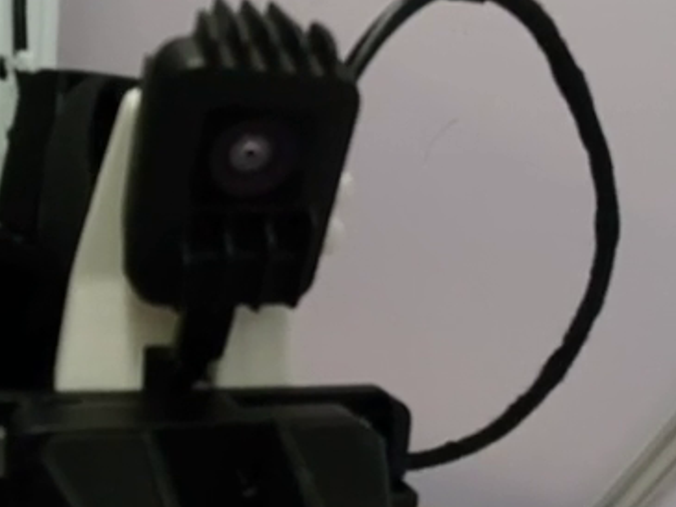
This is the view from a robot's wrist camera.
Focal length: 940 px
What distance is there between the spot at 519,160 and the spot at 104,243?
A. 57.0 centimeters
B. 30.5 centimeters
C. 8.8 centimeters
D. 16.4 centimeters
=> A
the spot at 626,289 further from lens than the spot at 334,19
A. Yes
B. No
=> A
What's the straight distance from the spot at 334,19 over to the spot at 626,289?
A. 69.6 centimeters
B. 37.0 centimeters
=> B
Which is nearer in depth, the spot at 269,165 or the spot at 519,160?
A. the spot at 519,160
B. the spot at 269,165
=> B
What's the as-the-crow-flies distance from the spot at 278,396 to the spot at 269,165?
A. 3.2 centimeters
B. 0.8 centimeters
C. 1.6 centimeters
D. 6.2 centimeters
=> D
